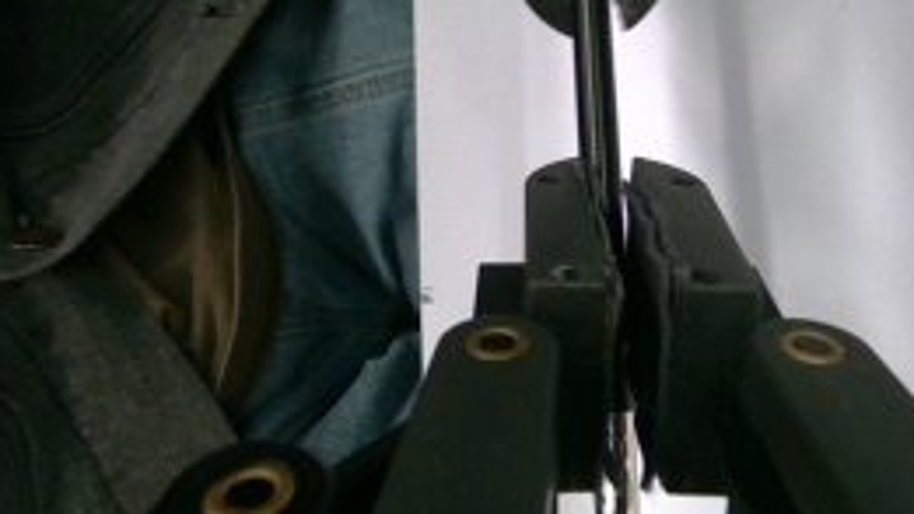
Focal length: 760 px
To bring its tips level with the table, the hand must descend 0.057 m.
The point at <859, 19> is 0.000 m above the table.
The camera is 0.166 m above the table.
